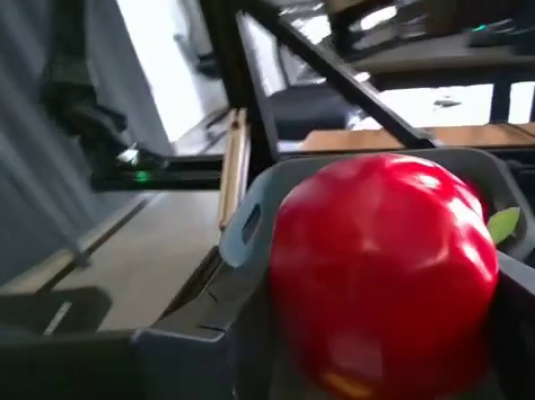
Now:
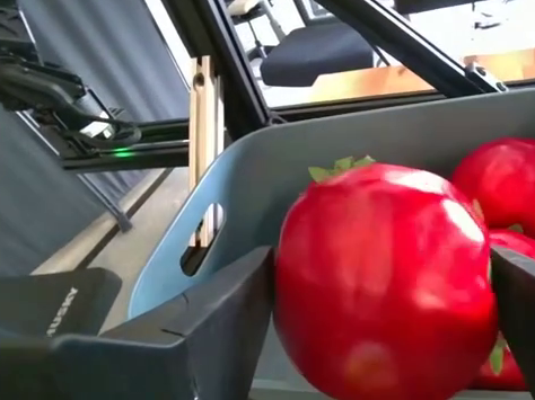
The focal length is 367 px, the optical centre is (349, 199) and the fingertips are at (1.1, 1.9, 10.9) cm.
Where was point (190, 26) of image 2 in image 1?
[235, 87]
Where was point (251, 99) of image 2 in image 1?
[268, 143]
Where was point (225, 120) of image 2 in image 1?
[246, 156]
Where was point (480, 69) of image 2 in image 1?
[430, 135]
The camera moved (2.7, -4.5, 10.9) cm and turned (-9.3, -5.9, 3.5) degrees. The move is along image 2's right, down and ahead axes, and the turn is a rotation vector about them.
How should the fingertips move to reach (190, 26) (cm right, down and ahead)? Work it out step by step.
Same point in image 1: (235, 87)
Lens distortion: small
Corrected for the turn = (235, 87) rotated by (9.3, 5.9, -3.5) degrees = (261, 29)
Shift in x = 261 - 190 = 71 px
Pixels from centre = 261 - 349 = -88 px
Depth = (focal length × move right - pixels from centre × move ahead) / shift = (367 × 2.7 - (-88) × 10.9) / 71 = (990.9 - (-959.2)) / 71 = 1950.1 / 71 = 27.5 cm
Right of the camera ≈ -12.1 cm
Down from the camera ≈ -13.1 cm
Offset = (right, down, depth) - fingertips = (-12.1, -13.1, 27.5) - (1.1, 1.9, 10.9) = (-13.2, -15.0, 16.6) cm
Between the fingers? no
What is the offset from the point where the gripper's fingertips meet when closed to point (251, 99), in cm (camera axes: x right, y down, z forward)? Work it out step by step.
Same point in image 1: (268, 143)
Lens distortion: small
Corrected for the turn = (268, 143) rotated by (9.3, 5.9, -3.5) degrees = (300, 86)
Shift in x = 300 - 251 = 49 px
Pixels from centre = 300 - 349 = -49 px
Depth = (focal length × move right - pixels from centre × move ahead) / shift = (367 × 2.7 - (-49) × 10.9) / 49 = (990.9 - (-534.1)) / 49 = 1525 / 49 = 31.1 cm
Right of the camera = (x - centre x) × depth / focal length = (251 - 349) × 31.1 / 367 = -8.3 cm
Down from the camera = (y - centre y) × depth / focal length = (99 - 199) × 31.1 / 367 = -8.5 cm
Offset = (right, down, depth) - fingertips = (-8.3, -8.5, 31.1) - (1.1, 1.9, 10.9) = (-9.4, -10.4, 20.2) cm
Between the fingers? no
